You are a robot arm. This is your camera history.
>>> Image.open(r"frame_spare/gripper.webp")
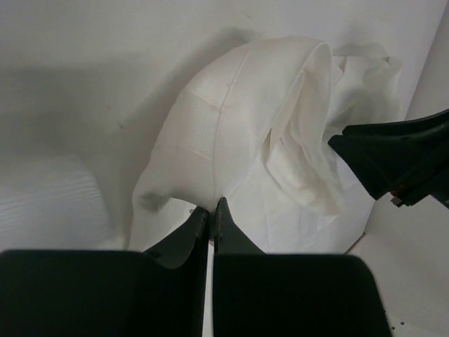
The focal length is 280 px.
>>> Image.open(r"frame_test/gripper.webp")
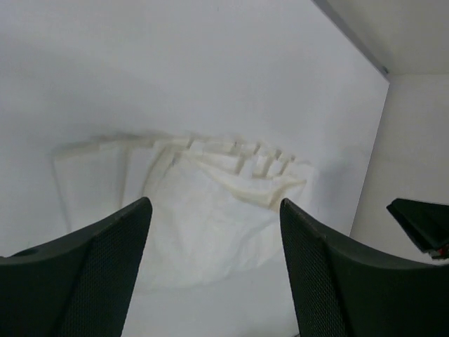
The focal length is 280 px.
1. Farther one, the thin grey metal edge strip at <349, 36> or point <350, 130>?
Point <350, 130>.
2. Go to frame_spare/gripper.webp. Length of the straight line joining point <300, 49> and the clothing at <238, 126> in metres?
0.072 metres.
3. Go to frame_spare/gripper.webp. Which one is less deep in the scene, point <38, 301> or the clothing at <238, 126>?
Point <38, 301>.
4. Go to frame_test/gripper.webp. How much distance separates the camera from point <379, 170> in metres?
0.768 metres.
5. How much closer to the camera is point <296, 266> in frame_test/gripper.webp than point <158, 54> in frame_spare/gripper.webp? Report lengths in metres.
0.044 metres.
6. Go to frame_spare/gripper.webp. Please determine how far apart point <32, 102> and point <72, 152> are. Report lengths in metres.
0.030 metres.
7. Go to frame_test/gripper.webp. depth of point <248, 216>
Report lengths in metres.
0.449 metres.
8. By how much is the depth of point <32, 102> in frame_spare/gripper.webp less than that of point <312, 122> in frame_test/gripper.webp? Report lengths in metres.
0.395 metres.
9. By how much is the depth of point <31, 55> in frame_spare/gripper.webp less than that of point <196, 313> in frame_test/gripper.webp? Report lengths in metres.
0.306 metres.
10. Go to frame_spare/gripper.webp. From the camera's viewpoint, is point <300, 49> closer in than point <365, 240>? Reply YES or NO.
YES.
